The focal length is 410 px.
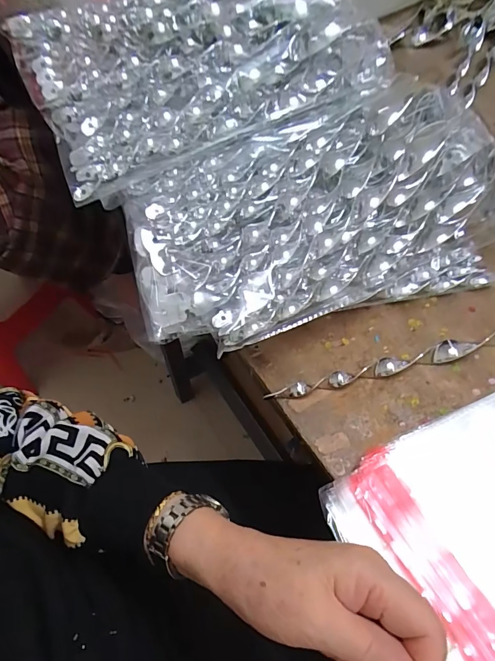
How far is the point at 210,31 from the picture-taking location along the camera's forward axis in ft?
1.41

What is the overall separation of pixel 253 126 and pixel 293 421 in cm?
26.7

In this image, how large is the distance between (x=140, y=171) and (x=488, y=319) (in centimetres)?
33.2

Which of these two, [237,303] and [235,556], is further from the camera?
[237,303]

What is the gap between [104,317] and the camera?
3.888 feet

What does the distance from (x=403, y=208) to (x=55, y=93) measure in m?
0.31

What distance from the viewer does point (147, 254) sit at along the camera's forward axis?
35.8 cm

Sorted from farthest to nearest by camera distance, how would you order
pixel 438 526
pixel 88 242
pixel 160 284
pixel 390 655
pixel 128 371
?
1. pixel 128 371
2. pixel 88 242
3. pixel 160 284
4. pixel 438 526
5. pixel 390 655

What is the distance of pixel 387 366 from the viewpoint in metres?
0.34

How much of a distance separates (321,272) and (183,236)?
0.358ft

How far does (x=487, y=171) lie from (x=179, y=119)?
272 millimetres

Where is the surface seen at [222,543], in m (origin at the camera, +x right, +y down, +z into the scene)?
(-0.014, 0.121, 0.205)

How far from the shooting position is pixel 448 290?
39.2cm

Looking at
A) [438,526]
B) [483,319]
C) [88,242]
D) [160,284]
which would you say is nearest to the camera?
[438,526]

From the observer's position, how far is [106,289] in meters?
1.07

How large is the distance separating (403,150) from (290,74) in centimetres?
12.8

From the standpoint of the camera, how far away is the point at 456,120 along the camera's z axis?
0.42 meters

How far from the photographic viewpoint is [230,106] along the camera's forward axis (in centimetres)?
41.4

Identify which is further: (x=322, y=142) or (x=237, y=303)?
(x=322, y=142)

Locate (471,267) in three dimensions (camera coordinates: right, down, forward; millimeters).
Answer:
(196, -45, 398)

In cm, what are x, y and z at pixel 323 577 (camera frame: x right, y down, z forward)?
(3.7, 12.2, 17.9)

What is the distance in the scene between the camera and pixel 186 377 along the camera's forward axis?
1077mm

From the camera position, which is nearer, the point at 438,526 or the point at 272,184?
the point at 438,526
